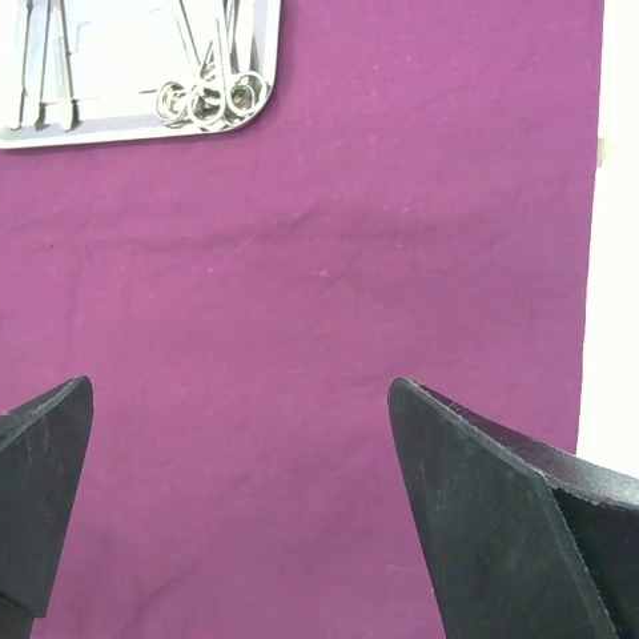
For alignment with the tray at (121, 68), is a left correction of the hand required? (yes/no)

Yes.

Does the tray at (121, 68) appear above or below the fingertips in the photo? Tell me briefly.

In the photo, the tray at (121, 68) is above the fingertips.

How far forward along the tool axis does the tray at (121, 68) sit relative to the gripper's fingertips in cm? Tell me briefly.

29 centimeters more.

